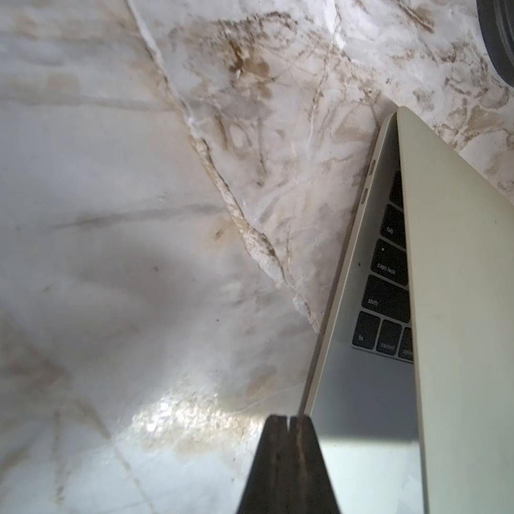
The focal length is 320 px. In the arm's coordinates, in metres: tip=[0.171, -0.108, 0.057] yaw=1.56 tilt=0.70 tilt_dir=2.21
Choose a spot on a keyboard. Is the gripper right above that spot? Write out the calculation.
Keyboard: pixel (386, 269)
Going straight down, the gripper lands at: (228, 371)
Gap right in the picture ~ 0.090 m
Gap up in the picture ~ 0.034 m
Picture right, in the arm's axes = (cos(yaw), sin(yaw)) = (cos(1.56), sin(1.56)) = (0.011, 1.000)
Picture up, in the arm's axes = (-sin(yaw), cos(yaw)) = (-1.000, 0.011)
Move = gap right * picture right + gap up * picture up = 0.090 * (0.011, 1.000) + 0.034 * (-1.000, 0.011) = (-0.033, 0.090) m
Target = tip + move = (0.171, -0.108) + (-0.033, 0.090) = (0.138, -0.018) m
Distance to move = sqrt((-0.033)**2 + 0.090**2) = 0.096 m
Lined up (within 0.02 m)? 0.096 >= 0.02, so no
